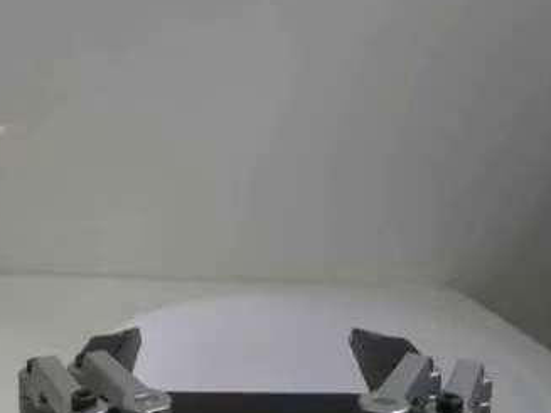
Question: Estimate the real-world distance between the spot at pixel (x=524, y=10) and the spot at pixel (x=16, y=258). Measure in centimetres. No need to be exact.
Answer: 73 centimetres

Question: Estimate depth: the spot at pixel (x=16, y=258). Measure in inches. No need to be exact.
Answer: 27 inches

